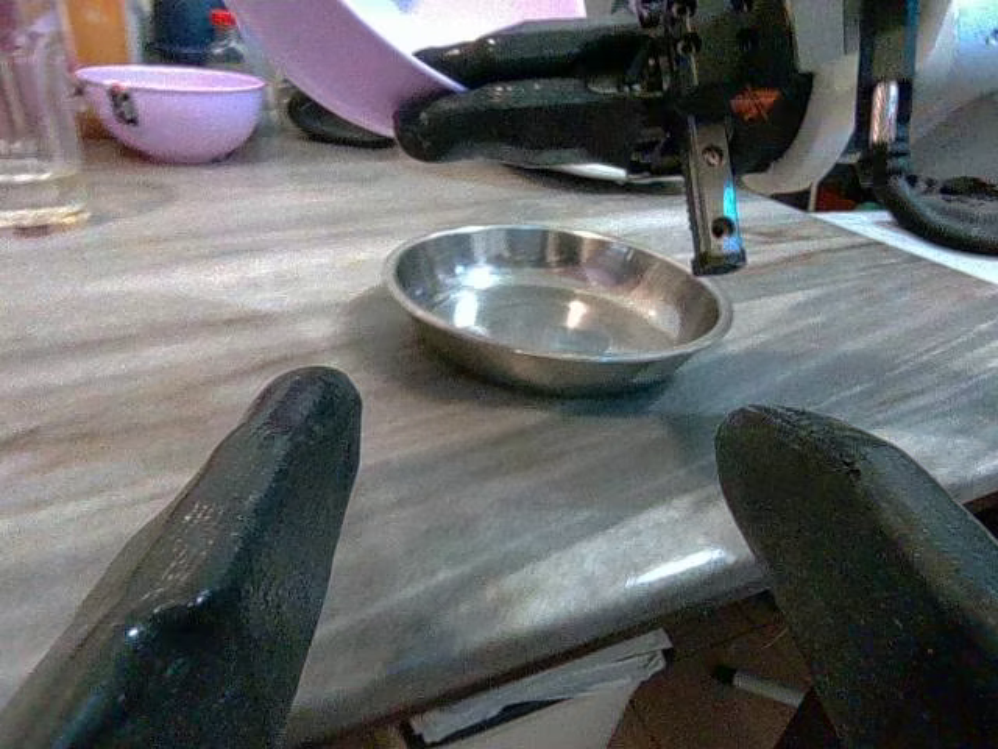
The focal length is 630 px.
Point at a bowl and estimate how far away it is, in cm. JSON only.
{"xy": [566, 312], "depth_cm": 30.9}
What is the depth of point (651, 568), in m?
0.18
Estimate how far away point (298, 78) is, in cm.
18.7
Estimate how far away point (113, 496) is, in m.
0.18
